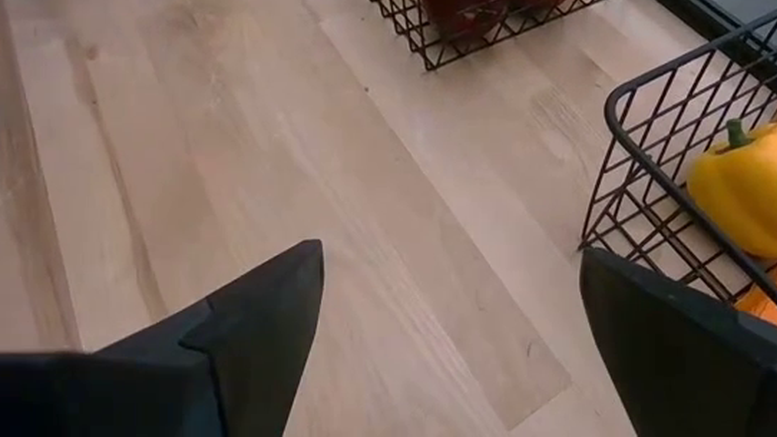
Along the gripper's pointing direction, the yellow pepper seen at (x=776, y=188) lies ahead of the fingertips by 15.3 cm.
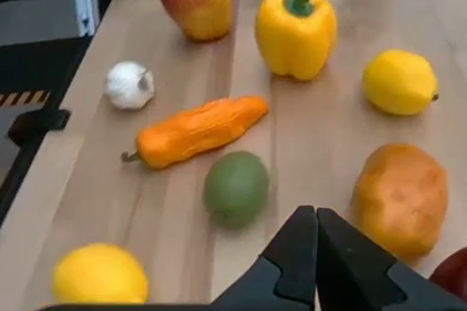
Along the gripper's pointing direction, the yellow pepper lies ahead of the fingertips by 27.1 cm.
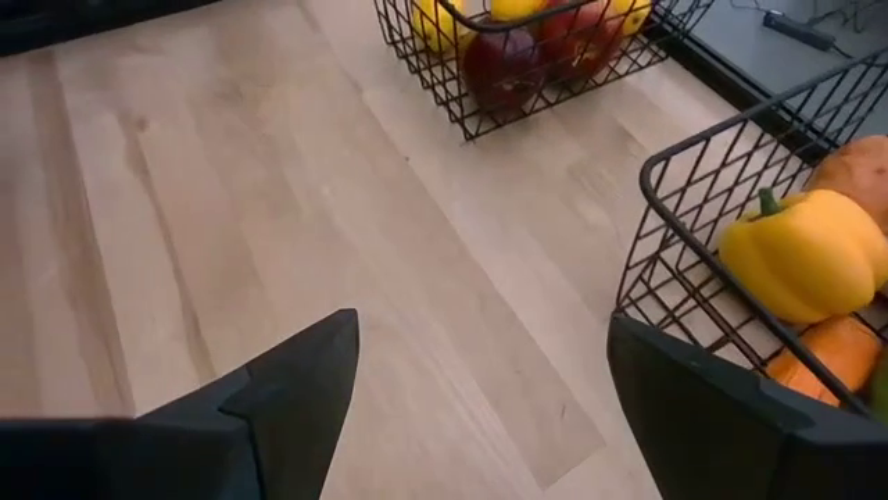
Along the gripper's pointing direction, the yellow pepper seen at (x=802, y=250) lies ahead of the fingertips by 15.3 cm.
